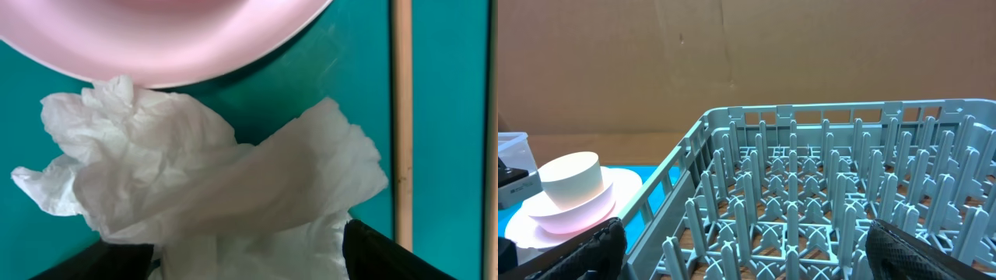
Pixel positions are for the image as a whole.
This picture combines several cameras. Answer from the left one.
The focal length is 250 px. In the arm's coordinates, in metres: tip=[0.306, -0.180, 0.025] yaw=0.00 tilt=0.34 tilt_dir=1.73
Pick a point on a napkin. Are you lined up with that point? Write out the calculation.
Napkin: pixel (210, 187)
Spot straight below the gripper: (250, 203)
Gap right in the image ≈ -0.009 m
Gap up in the image ≈ 0.024 m
Image right, in the arm's axes = (cos(yaw), sin(yaw)) = (cos(0.00), sin(0.00)) = (1.000, 0.000)
Image up, in the arm's axes = (-sin(yaw), cos(yaw)) = (0.000, 1.000)
Move = gap right × image right + gap up × image up = -0.009 × (1.000, 0.000) + 0.024 × (0.000, 1.000) = (-0.009, 0.024) m
New position = tip + move = (0.306, -0.180) + (-0.009, 0.024) = (0.297, -0.156) m
Distance to move = √((-0.009)² + 0.024²) = 0.026 m
Lined up (within 0.02 m)? 0.026 ≥ 0.02, so no
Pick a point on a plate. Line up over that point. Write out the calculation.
Plate: pixel (155, 39)
Spot straight below the gripper: (250, 203)
Gap right in the image ≈ -0.041 m
Gap up in the image ≈ 0.075 m
Image right, in the arm's axes = (cos(yaw), sin(yaw)) = (cos(0.00), sin(0.00)) = (1.000, 0.000)
Image up, in the arm's axes = (-sin(yaw), cos(yaw)) = (0.000, 1.000)
Move = gap right × image right + gap up × image up = -0.041 × (1.000, 0.000) + 0.075 × (0.000, 1.000) = (-0.041, 0.075) m
New position = tip + move = (0.306, -0.180) + (-0.041, 0.075) = (0.265, -0.105) m
Distance to move = √((-0.041)² + 0.075²) = 0.085 m
Already lined up (within 0.02 m)? 0.085 ≥ 0.02, so no
